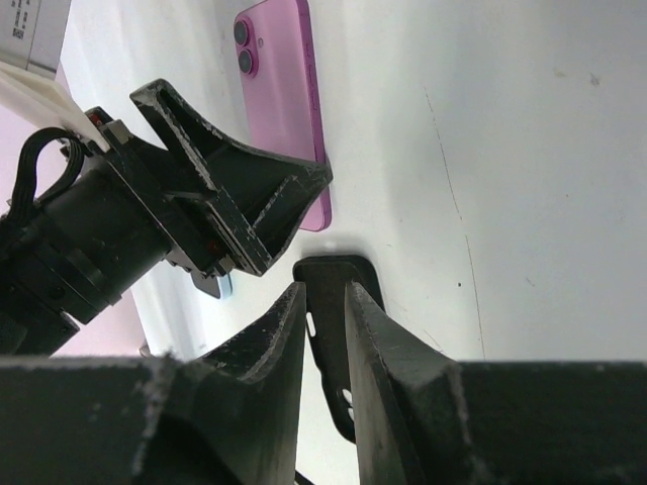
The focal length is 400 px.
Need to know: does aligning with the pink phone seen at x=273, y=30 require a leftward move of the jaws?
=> yes
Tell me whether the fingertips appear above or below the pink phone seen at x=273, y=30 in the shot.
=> below
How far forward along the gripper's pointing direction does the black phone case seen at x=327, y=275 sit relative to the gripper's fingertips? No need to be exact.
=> 8 centimeters
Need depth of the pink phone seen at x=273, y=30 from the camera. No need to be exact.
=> 25 centimeters
